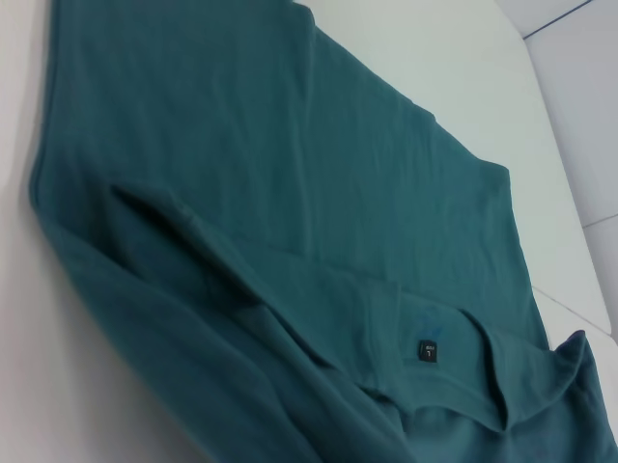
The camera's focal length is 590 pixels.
Comparing the label at pixel [425, 350] with the point at [106, 336], the object at greater depth is the label at pixel [425, 350].
Between the shirt at pixel [291, 193] and the point at [80, 441], the one more in the foreground is the point at [80, 441].
The range from the camera to the point at [137, 327] is 240 mm.
From the viewpoint of this photo, the point at [482, 172] is 631 mm away.
The camera depth at the point at [178, 381] is 245 mm.
Measured point to point, the shirt at pixel [291, 193] and the label at pixel [425, 350] are 145 mm apart.
